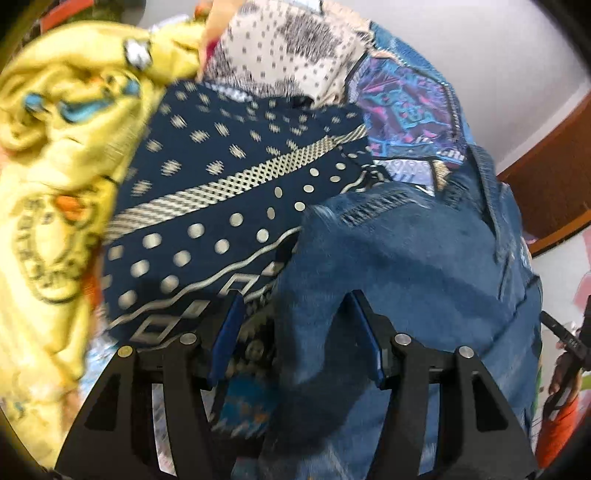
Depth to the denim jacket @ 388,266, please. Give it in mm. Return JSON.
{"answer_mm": 127}

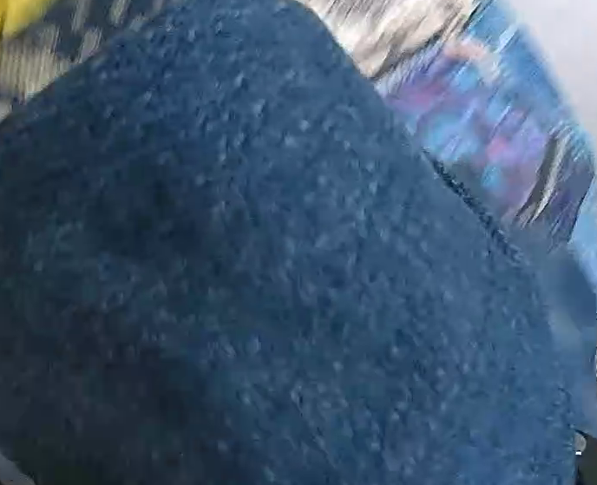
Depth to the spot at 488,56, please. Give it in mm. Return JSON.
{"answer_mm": 543}

